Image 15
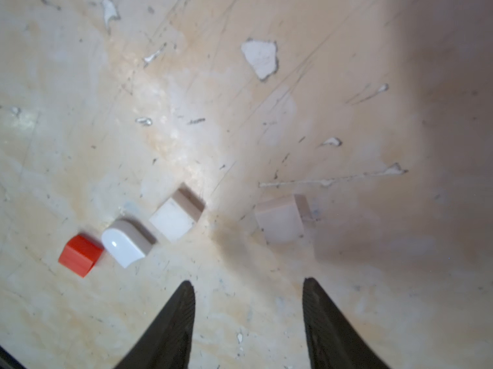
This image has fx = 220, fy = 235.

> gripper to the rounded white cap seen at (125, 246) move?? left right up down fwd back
left by 6 cm, up by 1 cm, forward by 2 cm
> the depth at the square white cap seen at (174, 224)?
about 10 cm
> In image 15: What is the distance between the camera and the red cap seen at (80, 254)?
about 11 cm
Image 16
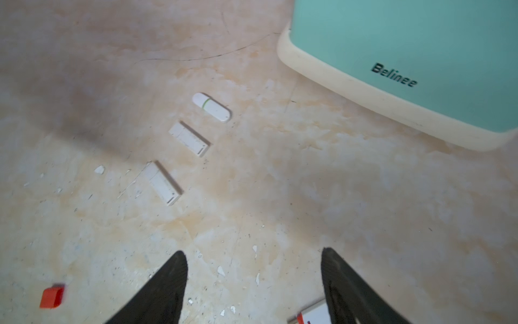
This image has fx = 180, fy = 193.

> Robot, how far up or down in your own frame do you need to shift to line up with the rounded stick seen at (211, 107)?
up by 3 cm
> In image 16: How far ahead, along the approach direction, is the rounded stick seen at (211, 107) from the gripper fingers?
about 19 cm
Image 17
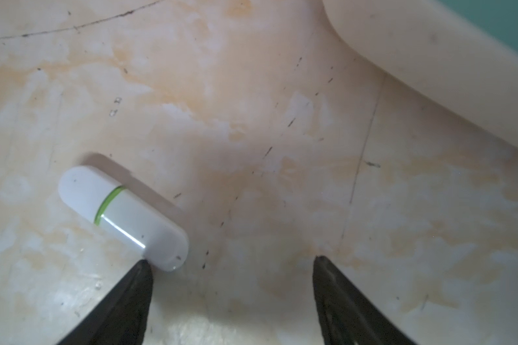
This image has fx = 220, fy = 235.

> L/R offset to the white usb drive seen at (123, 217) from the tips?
left by 5 cm
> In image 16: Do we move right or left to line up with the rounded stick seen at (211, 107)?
left
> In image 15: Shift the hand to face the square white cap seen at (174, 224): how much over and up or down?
left by 3 cm, up by 2 cm
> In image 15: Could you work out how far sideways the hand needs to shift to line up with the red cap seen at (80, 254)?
left by 9 cm
